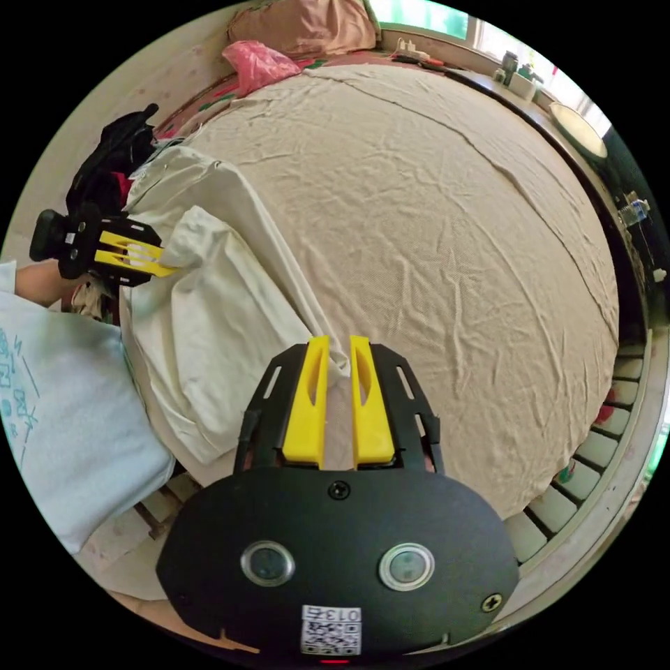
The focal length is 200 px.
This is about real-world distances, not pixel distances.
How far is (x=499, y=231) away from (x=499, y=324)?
0.431 feet

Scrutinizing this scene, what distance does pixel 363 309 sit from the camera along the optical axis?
0.677 ft

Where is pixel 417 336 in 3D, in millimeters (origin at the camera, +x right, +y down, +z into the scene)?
(85, -5, 200)

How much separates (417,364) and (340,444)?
123mm

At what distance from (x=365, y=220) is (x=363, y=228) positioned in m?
0.01

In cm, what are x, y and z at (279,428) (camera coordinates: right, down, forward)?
(-2.1, 3.2, 6.6)

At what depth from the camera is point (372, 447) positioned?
0.06 metres

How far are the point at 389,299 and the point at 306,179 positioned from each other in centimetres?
20.6

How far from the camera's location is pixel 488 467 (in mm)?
185

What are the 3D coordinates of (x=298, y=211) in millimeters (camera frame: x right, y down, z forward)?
(-50, -167, 217)

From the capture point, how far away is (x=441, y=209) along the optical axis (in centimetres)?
19.6

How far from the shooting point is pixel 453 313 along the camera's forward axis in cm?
19.5

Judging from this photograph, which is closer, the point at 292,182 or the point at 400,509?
the point at 400,509

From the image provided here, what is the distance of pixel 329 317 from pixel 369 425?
154 mm

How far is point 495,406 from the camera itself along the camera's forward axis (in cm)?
18.7

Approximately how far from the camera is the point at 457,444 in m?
0.19

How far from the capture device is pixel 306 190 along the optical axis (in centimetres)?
21.6

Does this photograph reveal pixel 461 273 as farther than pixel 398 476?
Yes

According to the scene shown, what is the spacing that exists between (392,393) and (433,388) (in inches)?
5.76

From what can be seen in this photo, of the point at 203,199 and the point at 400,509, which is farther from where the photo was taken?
the point at 203,199

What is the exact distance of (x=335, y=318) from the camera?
8.24 inches
